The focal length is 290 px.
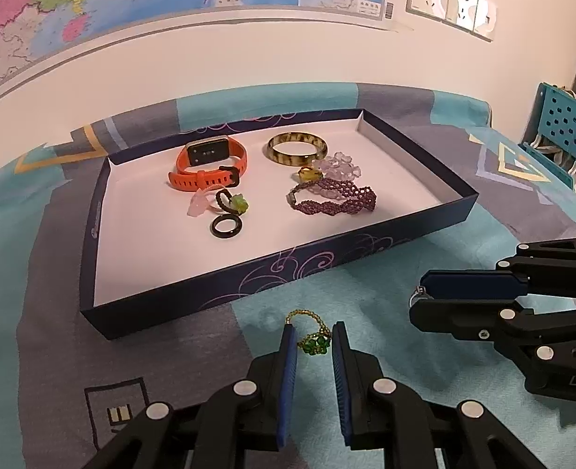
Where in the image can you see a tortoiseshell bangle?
(295,147)

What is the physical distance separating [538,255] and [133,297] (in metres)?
0.23

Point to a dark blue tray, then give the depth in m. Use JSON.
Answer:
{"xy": [263, 267], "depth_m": 0.154}

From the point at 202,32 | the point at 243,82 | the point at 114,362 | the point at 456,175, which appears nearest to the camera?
the point at 114,362

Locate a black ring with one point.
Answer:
[225, 227]

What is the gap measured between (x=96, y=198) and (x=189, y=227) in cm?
8.7

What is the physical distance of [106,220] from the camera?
21.4 centimetres

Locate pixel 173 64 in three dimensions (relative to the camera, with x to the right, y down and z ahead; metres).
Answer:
(-0.144, -0.209, 0.289)

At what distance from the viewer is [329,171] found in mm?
249

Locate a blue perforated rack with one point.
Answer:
[557, 120]

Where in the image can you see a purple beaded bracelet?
(333, 197)

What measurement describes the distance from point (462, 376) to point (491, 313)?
55mm

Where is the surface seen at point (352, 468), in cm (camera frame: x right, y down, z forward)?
(2.8, 10.7, 9.8)

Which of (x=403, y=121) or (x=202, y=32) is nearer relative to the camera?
(x=202, y=32)

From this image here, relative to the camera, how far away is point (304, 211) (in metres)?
0.22

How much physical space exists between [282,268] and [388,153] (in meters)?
0.21

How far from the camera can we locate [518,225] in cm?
22.7

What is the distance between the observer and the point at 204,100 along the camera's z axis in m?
0.32

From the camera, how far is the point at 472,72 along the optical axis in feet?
1.43

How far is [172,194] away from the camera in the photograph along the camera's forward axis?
23.7cm

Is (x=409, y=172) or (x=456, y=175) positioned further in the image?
(x=409, y=172)

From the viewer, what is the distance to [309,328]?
0.15 meters

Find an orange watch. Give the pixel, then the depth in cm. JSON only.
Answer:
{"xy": [209, 162], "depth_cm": 27.3}
